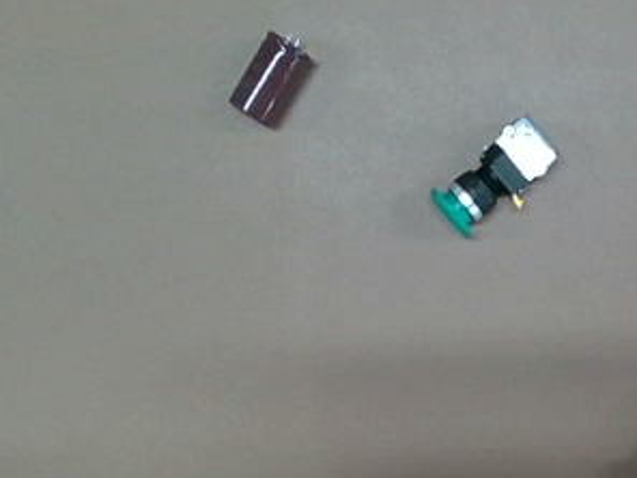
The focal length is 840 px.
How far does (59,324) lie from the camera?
59.6 centimetres

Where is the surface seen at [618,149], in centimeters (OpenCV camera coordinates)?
(19.2, -5.8, 52.0)

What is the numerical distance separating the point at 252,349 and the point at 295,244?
0.253 feet

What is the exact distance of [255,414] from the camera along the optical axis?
0.573m

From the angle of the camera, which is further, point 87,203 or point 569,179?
point 87,203

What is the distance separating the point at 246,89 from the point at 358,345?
0.176m

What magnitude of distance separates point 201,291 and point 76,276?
0.084 metres

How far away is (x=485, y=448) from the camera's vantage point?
545 mm

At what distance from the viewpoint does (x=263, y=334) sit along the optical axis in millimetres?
570

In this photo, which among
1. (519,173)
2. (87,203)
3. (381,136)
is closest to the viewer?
(519,173)

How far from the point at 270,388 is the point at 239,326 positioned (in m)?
0.047

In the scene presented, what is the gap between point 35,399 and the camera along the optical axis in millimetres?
602

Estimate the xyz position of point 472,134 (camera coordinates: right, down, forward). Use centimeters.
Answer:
(9.9, -6.7, 53.8)

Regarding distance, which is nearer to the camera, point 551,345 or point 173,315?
point 551,345

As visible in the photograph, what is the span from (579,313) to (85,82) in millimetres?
353

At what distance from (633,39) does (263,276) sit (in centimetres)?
28.3

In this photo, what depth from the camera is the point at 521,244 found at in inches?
21.05

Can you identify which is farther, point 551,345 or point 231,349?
point 231,349

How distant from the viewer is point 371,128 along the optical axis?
550 mm

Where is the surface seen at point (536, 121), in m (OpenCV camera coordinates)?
(0.140, -0.075, 0.530)

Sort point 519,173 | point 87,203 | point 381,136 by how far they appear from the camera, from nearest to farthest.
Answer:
point 519,173 < point 381,136 < point 87,203

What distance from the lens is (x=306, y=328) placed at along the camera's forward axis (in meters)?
0.564

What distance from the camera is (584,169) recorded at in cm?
52.5
